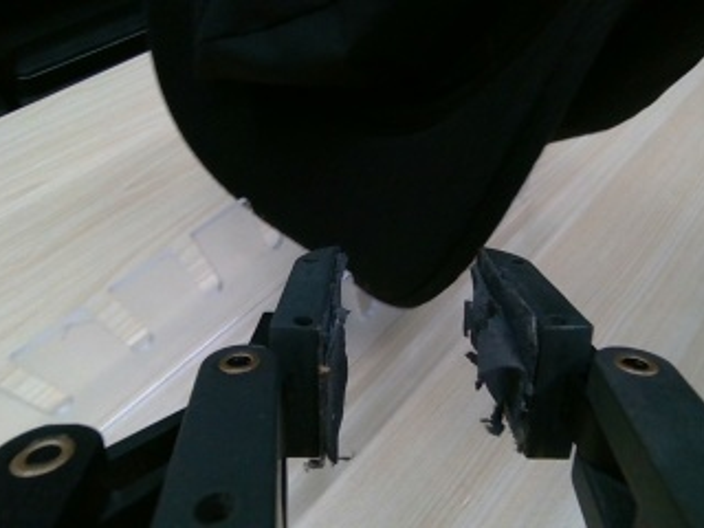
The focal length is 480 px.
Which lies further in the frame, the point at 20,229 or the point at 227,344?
the point at 20,229

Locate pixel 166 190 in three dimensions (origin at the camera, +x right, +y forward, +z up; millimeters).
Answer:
(-127, 331, 50)

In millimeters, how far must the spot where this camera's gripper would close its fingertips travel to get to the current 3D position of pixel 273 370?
50

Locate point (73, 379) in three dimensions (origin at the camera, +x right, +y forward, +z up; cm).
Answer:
(-11.3, 19.8, -4.7)

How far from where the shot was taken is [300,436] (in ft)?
0.258

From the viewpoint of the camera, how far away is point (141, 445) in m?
0.067

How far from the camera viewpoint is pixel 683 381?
2.57 inches

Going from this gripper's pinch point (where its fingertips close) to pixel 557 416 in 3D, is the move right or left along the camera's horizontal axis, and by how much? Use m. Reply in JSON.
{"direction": "right", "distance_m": 0.020}

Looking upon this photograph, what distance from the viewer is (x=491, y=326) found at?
9.0 centimetres

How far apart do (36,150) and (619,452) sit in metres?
0.429

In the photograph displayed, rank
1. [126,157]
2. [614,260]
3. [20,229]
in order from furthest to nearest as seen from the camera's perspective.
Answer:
[126,157]
[20,229]
[614,260]

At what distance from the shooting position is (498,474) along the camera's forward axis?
0.201 metres

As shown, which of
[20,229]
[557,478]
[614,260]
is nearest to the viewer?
[557,478]

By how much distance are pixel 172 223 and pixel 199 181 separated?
40 millimetres

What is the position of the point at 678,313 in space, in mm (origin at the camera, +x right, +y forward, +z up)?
(170, 240, -26)

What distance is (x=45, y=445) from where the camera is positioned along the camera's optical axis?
5.9cm

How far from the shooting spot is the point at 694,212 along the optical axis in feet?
0.930

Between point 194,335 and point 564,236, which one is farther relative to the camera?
point 564,236

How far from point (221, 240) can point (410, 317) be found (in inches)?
4.08

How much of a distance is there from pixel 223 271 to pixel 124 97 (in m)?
0.265

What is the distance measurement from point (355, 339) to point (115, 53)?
114.8 centimetres

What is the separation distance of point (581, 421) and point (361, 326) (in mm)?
175

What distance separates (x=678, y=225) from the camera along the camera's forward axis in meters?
0.278

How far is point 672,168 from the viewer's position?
30.9cm

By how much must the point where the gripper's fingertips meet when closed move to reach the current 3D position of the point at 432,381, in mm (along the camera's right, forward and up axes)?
(25, 116, -49)

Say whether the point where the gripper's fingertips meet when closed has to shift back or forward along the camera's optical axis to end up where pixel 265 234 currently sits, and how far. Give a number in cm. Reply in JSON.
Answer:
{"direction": "forward", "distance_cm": 12.1}

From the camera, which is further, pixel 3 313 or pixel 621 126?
pixel 621 126
